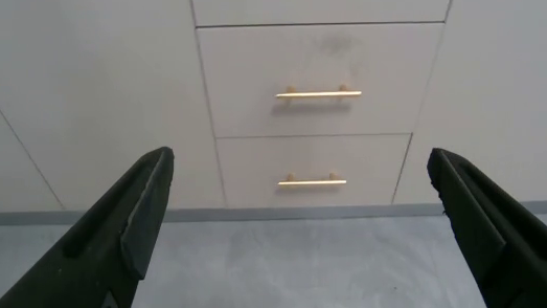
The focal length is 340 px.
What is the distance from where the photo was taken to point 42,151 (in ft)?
2.464

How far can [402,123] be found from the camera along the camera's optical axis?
727 millimetres

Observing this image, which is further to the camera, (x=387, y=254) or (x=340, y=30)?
(x=387, y=254)

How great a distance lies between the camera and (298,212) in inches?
36.66

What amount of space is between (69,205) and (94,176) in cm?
14.8

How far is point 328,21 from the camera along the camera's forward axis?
1.915ft

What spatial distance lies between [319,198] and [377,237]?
178mm

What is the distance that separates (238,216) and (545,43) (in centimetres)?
75.5

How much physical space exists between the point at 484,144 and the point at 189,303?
0.765 meters

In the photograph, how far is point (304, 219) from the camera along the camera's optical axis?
0.919 m

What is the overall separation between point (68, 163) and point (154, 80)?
12.49 inches

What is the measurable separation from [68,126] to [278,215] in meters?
0.529

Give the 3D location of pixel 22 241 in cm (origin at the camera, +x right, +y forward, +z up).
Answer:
(-65.7, 89.4, -22.9)

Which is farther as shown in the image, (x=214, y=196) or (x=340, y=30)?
(x=214, y=196)

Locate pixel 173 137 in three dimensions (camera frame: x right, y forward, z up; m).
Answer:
(-0.214, 0.735, 0.034)

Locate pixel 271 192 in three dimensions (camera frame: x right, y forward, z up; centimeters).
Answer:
(-0.5, 85.1, -9.6)

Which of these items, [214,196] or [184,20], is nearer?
[184,20]

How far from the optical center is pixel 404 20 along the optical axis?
1.928 ft

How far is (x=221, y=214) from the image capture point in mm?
920

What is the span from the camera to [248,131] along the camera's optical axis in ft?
2.385

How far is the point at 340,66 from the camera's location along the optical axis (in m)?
0.639
